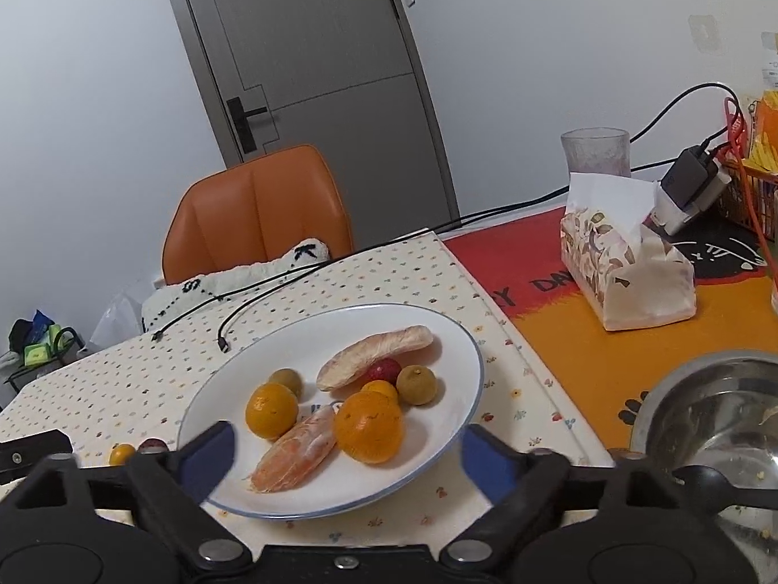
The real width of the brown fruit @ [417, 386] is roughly 0.027 m.
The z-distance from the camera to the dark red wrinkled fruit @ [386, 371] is 0.291 m.
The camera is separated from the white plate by 0.240 m.
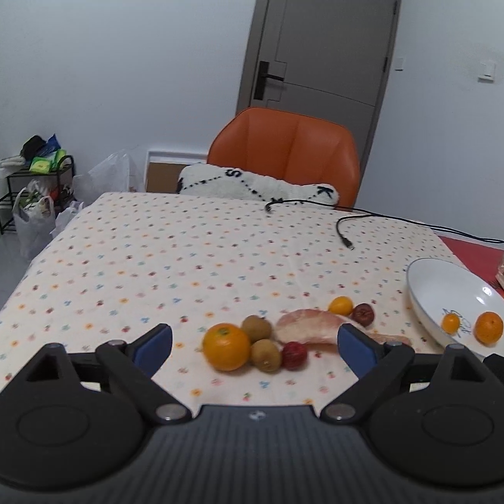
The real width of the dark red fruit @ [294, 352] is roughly 0.022 m.
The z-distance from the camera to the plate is 0.368 m.
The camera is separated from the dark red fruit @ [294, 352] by 0.234 m.
